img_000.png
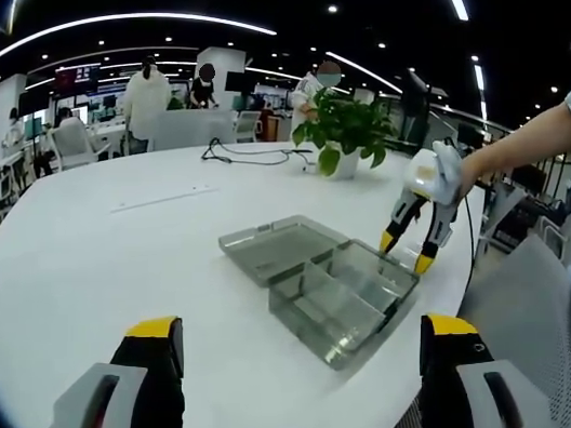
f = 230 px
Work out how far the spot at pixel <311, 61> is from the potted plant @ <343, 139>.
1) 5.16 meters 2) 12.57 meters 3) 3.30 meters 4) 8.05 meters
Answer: 1) 5.16 meters
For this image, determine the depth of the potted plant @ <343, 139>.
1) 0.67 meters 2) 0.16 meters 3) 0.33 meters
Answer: 1) 0.67 meters
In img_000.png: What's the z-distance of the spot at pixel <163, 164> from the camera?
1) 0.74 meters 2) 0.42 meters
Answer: 1) 0.74 meters
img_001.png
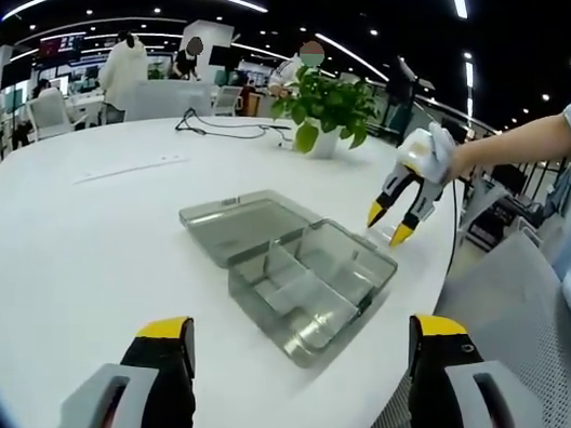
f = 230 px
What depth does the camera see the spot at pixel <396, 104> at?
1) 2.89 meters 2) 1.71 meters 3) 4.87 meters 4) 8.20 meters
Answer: 2) 1.71 meters
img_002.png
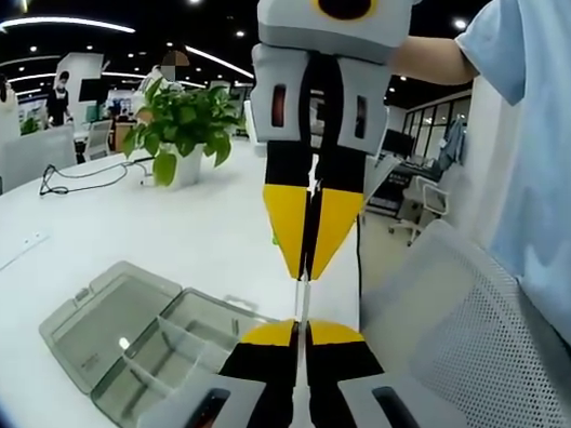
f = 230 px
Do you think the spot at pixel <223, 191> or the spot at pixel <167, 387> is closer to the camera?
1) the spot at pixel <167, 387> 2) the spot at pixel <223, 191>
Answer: 1) the spot at pixel <167, 387>
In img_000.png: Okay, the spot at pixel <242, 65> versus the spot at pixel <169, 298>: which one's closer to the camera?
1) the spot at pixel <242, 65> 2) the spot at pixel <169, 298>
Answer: 2) the spot at pixel <169, 298>
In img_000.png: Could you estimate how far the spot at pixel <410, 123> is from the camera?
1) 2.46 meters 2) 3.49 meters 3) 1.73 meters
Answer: 3) 1.73 meters
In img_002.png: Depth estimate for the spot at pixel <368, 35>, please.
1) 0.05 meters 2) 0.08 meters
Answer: 2) 0.08 meters
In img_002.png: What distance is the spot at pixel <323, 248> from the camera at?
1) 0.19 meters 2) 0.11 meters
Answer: 2) 0.11 meters
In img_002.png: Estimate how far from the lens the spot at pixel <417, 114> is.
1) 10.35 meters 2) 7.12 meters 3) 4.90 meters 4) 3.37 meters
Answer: 3) 4.90 meters
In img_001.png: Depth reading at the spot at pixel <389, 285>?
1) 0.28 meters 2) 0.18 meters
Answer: 1) 0.28 meters
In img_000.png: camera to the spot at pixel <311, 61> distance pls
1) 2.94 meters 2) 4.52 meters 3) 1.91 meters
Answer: 2) 4.52 meters
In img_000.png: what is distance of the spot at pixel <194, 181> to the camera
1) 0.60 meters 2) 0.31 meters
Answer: 1) 0.60 meters
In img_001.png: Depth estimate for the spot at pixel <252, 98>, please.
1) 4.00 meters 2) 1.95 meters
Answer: 1) 4.00 meters
